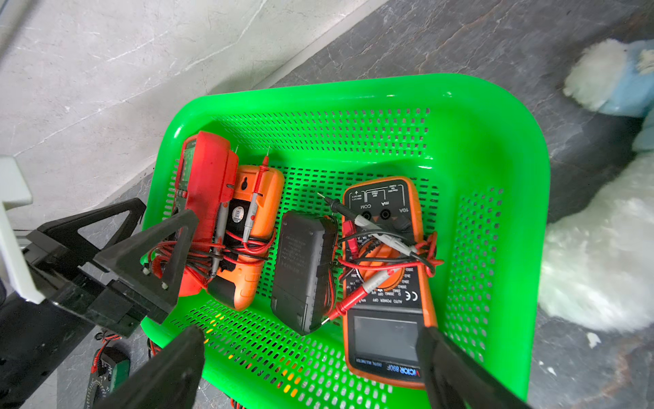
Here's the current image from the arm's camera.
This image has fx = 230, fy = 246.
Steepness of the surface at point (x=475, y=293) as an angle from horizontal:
78 deg
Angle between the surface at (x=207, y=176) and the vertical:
30 deg
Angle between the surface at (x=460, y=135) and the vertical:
12 deg
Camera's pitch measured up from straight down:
23 deg
